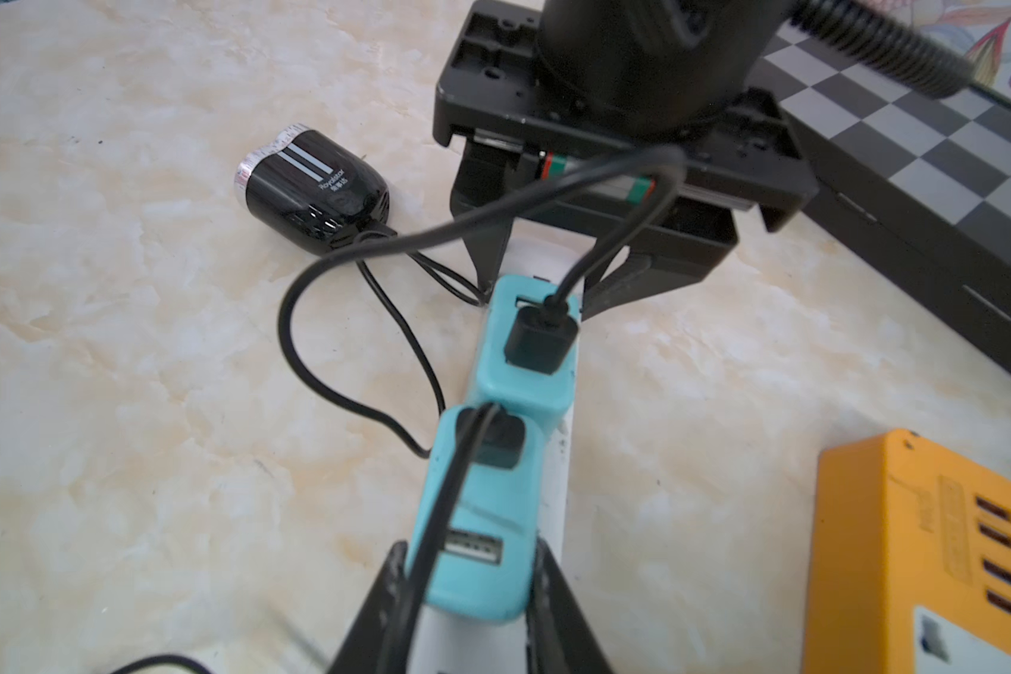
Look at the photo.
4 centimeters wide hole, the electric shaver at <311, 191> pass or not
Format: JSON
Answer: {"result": false}
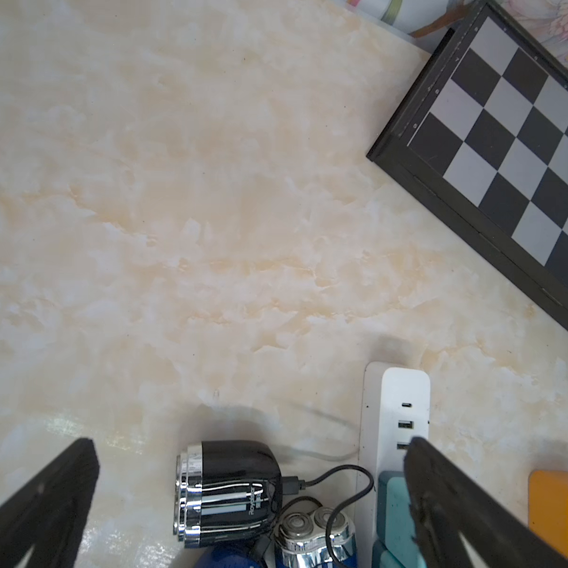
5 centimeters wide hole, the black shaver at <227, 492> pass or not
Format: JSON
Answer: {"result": false}
